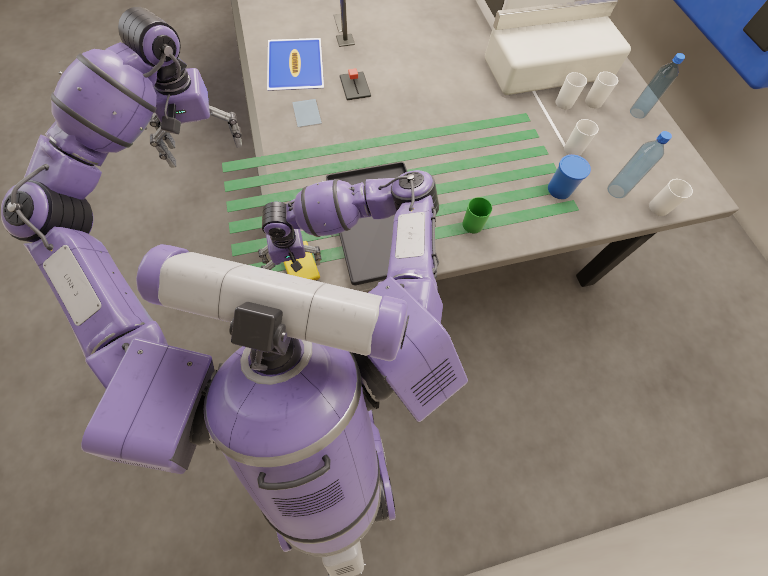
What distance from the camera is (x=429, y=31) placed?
174.2cm

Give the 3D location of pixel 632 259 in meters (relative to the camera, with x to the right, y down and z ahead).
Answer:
(1.375, -0.158, 2.207)

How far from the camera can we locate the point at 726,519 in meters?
1.396

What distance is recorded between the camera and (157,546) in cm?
157.7

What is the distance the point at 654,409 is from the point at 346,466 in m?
1.881

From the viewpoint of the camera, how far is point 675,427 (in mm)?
1839

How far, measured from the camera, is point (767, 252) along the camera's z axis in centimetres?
222.1

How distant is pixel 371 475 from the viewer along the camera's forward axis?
67.7 cm

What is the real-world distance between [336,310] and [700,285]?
2444 mm

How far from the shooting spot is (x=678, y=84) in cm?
251.8

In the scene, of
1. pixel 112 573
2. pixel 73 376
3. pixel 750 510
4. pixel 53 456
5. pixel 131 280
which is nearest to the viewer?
pixel 750 510

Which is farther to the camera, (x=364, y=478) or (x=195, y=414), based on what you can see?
(x=364, y=478)

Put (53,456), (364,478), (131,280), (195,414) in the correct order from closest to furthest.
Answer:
(195,414), (364,478), (53,456), (131,280)

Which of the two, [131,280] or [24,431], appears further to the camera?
[131,280]

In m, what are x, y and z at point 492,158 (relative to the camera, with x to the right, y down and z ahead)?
(0.394, -0.471, 1.449)

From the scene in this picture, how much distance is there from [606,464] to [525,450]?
0.359 m

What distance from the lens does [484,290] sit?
82.47 inches

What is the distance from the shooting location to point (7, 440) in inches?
67.55

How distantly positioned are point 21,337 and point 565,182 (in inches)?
97.29

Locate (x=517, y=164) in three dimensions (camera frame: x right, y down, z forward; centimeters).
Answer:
(48.4, -44.8, 144.6)

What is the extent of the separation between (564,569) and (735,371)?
138.3 cm

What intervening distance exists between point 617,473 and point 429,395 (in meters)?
1.618

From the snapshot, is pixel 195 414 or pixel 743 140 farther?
pixel 743 140
